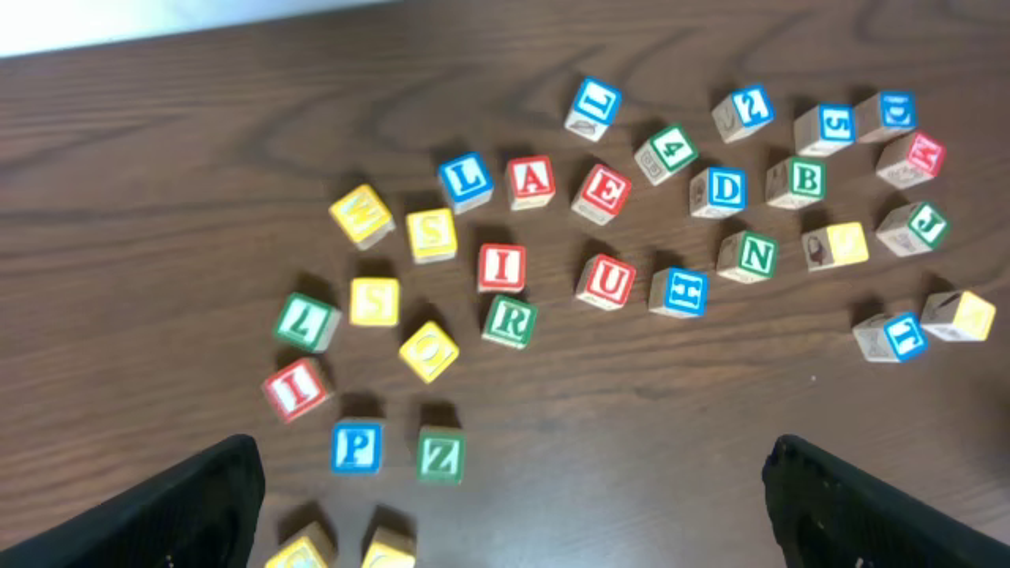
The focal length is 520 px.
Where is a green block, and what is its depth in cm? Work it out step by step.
Position in the image: (510, 324)
Edges: (488, 315), (533, 329)
Size in pixels = √((533 - 488)² + (329 - 315)²) = 47 px
Actual size ≈ 3.2 cm
Distance from the camera = focal length · actual size / size in pixels = 520 · 3.2 / 47 = 35.4 cm
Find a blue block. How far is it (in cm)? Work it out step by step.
Position in the image: (355, 459)
Edges: (357, 422), (357, 474)
Size in pixels = 474 - 422 = 52 px
Actual size ≈ 3.2 cm
Distance from the camera = focal length · actual size / size in pixels = 520 · 3.2 / 52 = 32.0 cm
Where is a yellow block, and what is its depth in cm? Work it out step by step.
Position in the image: (430, 352)
Edges: (412, 368), (446, 334)
Size in pixels = √((446 - 412)² + (368 - 334)²) = 48 px
Actual size ≈ 3.1 cm
Distance from the camera = focal length · actual size / size in pixels = 520 · 3.1 / 48 = 33.6 cm
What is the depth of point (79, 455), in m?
0.331
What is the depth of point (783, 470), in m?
0.088
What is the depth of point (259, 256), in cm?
36.3
